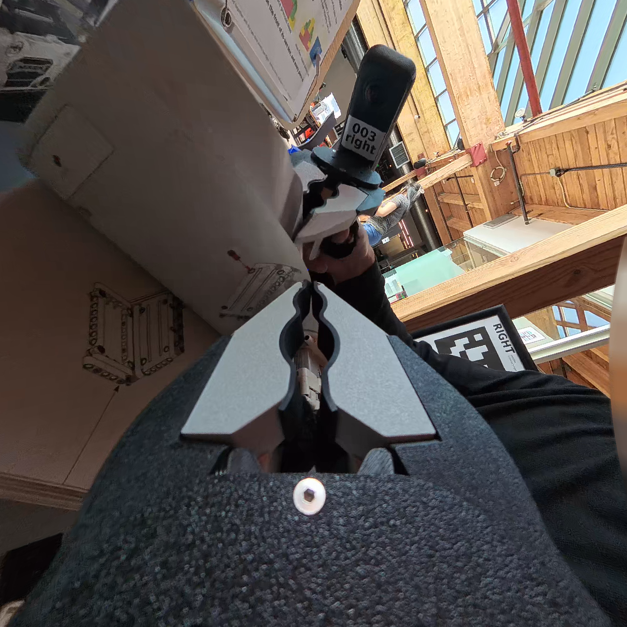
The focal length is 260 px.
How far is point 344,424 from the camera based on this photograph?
0.070m

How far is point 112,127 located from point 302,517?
161 millimetres

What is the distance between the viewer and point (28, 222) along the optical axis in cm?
14.9

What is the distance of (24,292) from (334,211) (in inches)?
7.29

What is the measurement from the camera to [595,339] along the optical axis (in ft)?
6.697

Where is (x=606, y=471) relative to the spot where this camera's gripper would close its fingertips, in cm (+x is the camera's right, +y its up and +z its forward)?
(31.5, -18.5, 13.1)

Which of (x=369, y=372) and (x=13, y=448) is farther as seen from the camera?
(x=13, y=448)

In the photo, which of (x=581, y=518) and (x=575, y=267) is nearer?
(x=581, y=518)

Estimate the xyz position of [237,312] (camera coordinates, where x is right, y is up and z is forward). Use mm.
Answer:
(-53, 1, 183)

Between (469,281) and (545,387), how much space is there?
65.4cm

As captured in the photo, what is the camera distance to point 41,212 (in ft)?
0.513

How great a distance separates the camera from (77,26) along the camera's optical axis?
5.44 inches

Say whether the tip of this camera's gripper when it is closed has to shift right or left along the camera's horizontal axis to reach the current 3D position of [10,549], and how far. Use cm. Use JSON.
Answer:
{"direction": "left", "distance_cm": 11.8}

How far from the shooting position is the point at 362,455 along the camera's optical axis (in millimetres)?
71

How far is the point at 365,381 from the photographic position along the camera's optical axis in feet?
0.257

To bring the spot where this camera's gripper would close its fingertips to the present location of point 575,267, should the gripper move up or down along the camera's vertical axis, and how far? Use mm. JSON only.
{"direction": "up", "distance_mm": 131}

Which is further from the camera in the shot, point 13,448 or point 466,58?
point 466,58

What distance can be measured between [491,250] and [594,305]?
73.62 inches

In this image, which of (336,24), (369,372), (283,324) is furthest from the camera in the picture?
(336,24)

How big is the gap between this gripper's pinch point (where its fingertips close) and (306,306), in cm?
2.9

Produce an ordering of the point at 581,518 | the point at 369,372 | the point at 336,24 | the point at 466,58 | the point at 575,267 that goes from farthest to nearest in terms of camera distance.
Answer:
1. the point at 466,58
2. the point at 575,267
3. the point at 336,24
4. the point at 581,518
5. the point at 369,372

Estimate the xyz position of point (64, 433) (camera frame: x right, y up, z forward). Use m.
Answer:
(-0.123, -0.059, 0.130)

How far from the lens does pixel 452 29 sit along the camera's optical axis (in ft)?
13.199

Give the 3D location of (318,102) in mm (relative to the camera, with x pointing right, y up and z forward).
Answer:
(86, 3825, 4759)

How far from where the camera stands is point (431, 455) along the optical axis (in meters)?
0.060

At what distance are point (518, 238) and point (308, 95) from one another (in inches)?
188.20

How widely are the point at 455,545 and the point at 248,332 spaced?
79mm
